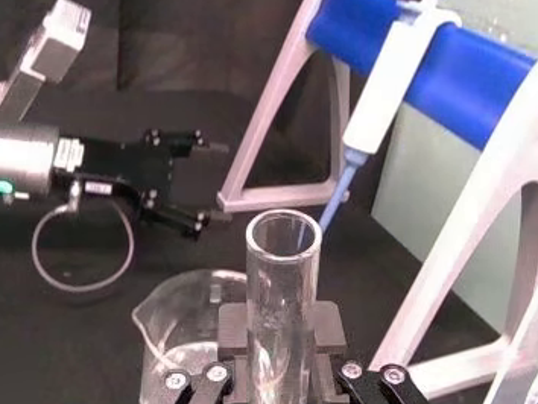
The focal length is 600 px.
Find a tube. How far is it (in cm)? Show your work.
Location: (283, 236)
Edges: (248, 326), (312, 326)
Size in pixels = 312 - 248 = 64 px
Actual size ~ 1.5 cm
Distance = focal length * actual size / size in pixels = 600 * 1.5 / 64 = 14.1 cm
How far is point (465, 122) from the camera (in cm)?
41.9
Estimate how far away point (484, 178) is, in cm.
38.4
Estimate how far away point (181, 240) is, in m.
0.603
